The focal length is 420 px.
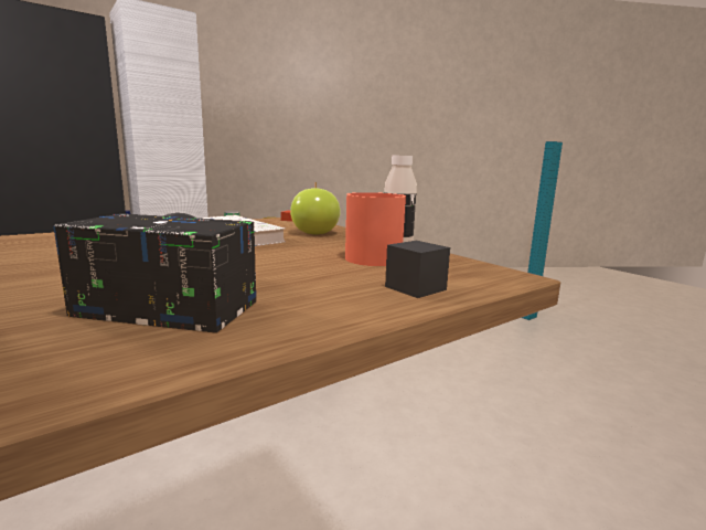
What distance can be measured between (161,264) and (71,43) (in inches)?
69.13

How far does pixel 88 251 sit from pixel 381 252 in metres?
0.299

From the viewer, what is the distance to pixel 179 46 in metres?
1.630

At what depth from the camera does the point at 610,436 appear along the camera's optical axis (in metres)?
1.660

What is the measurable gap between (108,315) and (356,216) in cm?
27.9

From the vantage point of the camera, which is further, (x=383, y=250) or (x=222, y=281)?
(x=383, y=250)

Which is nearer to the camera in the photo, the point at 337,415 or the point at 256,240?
the point at 256,240

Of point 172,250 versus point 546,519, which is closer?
point 172,250

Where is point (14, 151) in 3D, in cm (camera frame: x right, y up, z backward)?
(-123.5, 41.3, -152.0)

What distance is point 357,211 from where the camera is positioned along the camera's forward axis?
0.493m

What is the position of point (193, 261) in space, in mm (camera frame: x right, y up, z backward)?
(-111, 3, -290)

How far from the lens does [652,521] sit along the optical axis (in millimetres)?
1268

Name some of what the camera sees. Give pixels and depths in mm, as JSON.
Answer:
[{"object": "block", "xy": [417, 268], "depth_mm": 384}, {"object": "mug", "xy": [373, 226], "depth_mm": 490}, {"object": "box", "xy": [158, 269], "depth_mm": 297}]

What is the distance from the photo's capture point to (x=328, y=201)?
26.02 inches

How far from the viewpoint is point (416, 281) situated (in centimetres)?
38.8

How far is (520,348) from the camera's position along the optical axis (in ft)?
7.969

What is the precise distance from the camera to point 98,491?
131.9 cm

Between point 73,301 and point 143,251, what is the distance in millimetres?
79
